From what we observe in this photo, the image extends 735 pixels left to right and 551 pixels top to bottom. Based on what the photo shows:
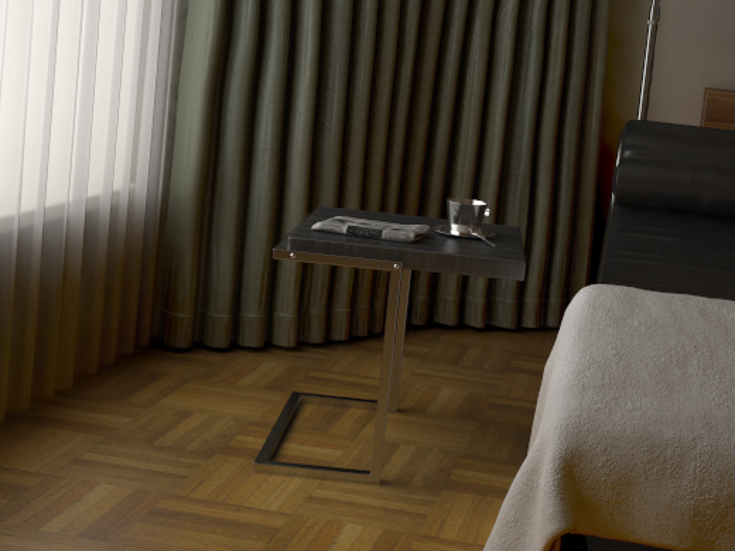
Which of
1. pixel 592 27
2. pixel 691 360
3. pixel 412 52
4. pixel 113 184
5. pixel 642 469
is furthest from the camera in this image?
pixel 592 27

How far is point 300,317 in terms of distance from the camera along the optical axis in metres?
3.84

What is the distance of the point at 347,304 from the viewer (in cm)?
388

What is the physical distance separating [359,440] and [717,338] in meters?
1.04

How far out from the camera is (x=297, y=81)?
3.65m

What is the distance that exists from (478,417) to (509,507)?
44.4 inches

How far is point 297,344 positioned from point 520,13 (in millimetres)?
1311

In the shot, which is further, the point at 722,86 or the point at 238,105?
the point at 722,86

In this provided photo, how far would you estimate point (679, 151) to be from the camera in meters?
3.44

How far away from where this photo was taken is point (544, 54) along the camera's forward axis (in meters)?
4.15

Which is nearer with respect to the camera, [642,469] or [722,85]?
[642,469]

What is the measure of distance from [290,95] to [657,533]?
1995 mm

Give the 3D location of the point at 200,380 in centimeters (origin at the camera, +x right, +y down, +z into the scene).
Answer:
(-44, 28, 344)

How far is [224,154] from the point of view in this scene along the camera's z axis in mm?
3622

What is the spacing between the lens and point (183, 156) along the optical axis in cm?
358

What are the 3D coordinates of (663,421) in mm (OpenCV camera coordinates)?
(505, 250, 2122)

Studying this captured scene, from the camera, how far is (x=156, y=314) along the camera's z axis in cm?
369

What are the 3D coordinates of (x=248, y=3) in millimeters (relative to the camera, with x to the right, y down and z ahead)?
(-337, -766, 3515)

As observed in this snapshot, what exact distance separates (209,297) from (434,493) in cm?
119

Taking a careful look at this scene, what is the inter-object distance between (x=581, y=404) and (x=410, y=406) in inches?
48.6

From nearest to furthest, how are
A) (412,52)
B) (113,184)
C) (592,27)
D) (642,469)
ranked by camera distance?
(642,469)
(113,184)
(412,52)
(592,27)

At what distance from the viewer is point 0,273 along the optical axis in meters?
2.80

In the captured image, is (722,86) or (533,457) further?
(722,86)
